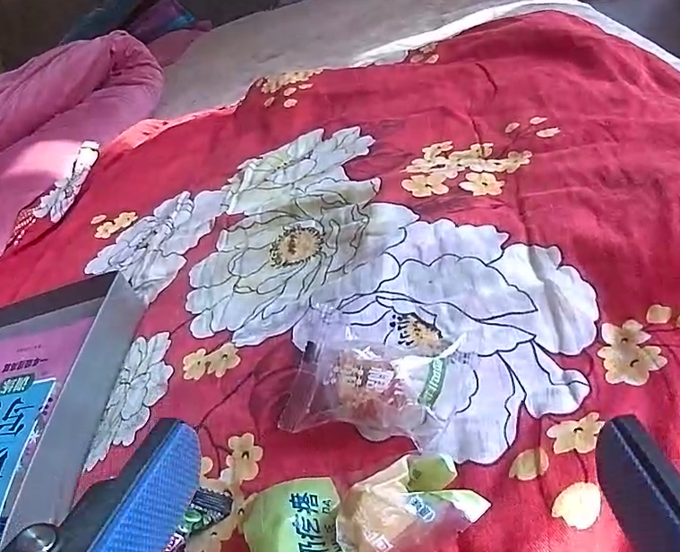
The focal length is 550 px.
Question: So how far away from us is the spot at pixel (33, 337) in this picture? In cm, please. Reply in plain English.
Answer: Measured from the camera, the spot at pixel (33, 337) is 41.9 centimetres away.

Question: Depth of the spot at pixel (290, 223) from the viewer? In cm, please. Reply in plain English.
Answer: In camera coordinates, the spot at pixel (290, 223) has a depth of 40.0 centimetres.

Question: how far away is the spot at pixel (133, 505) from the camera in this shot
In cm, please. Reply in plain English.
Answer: Relative to the camera, the spot at pixel (133, 505) sits at a depth of 8.8 centimetres.

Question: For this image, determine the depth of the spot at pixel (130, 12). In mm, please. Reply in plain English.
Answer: In camera coordinates, the spot at pixel (130, 12) has a depth of 1811 millimetres.

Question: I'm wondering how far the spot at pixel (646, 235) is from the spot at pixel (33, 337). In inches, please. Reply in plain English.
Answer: Measured point to point, the spot at pixel (33, 337) and the spot at pixel (646, 235) are 17.9 inches apart.

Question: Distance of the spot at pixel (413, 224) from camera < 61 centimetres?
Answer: yes

